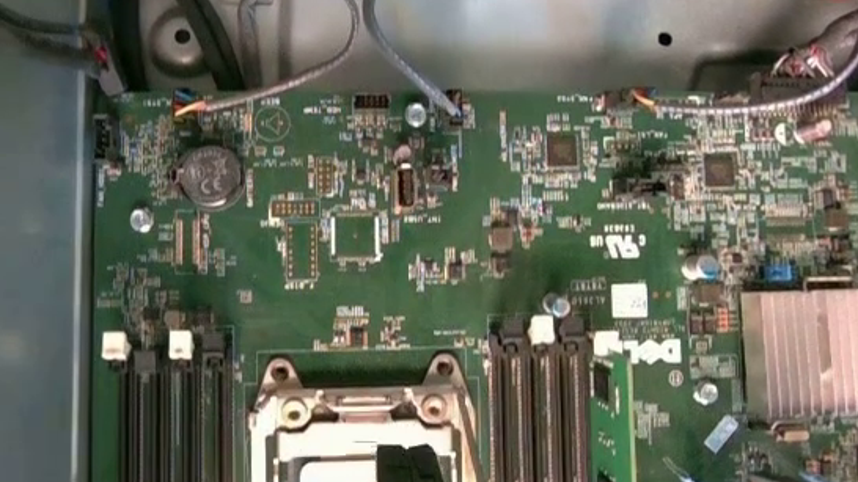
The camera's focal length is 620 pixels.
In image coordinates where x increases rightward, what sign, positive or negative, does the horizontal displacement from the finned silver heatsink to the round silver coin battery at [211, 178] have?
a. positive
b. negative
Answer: b. negative
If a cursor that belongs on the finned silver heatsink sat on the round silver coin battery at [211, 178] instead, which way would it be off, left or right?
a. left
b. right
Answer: a. left
